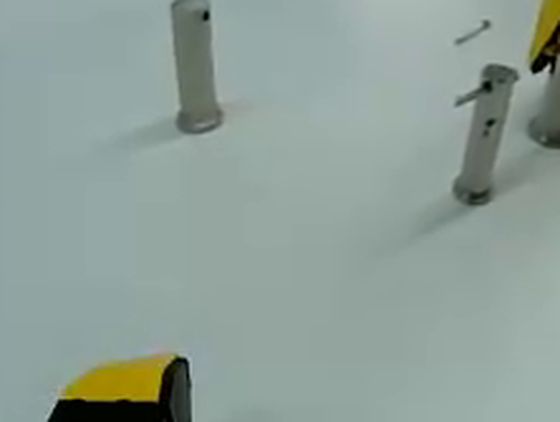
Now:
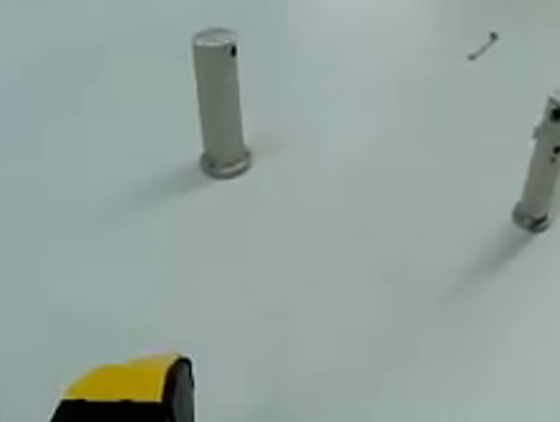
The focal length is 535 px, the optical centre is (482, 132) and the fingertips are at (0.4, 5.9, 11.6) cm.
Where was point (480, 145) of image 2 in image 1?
[443, 122]
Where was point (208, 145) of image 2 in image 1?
[183, 102]
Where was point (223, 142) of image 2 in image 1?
[195, 100]
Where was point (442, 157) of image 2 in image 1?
[402, 130]
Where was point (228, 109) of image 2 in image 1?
[200, 69]
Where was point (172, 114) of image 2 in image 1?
[159, 76]
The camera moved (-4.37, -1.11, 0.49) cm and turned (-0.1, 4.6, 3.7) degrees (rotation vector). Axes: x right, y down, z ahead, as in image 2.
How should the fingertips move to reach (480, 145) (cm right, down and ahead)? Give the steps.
Match in image 1: (443, 122)
Lens distortion: small
Corrected for the turn = (443, 122) rotated by (0.1, -4.6, -3.7) degrees = (399, 125)
Parallax in x = 399 - 480 = -81 px
Pixels from centre = 399 - 482 = -83 px
Depth = (focal length × move right - pixels from centre × move ahead) / parallax = (535 × (-4.37) - (-83) × 0.49) / (-81) = (-2337.95 - (-40.67)) / (-81) = -2297.28 / (-81) = 28.4 cm
Right of the camera = (x - centre x) × depth / focal length = (480 - 482) × 28.4 / 535 = -0.1 cm
Down from the camera = (y - centre y) × depth / focal length = (145 - 132) × 28.4 / 535 = 0.7 cm
Offset = (right, down, depth) - fingertips = (-0.1, 0.7, 28.4) - (0.4, 5.9, 11.6) = (-0.5, -5.2, 16.8) cm
Between the fingers? no
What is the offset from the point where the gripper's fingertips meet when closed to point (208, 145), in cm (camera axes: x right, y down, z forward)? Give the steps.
Match in image 1: (183, 102)
Lens distortion: too large to triangulate
Estimated depth ≈ 21.7 cm
Right of the camera ≈ -12.3 cm
Down from the camera ≈ 0.6 cm
Offset = (right, down, depth) - fingertips = (-12.3, 0.6, 21.7) - (0.4, 5.9, 11.6) = (-12.7, -5.3, 10.1) cm
Between the fingers? no
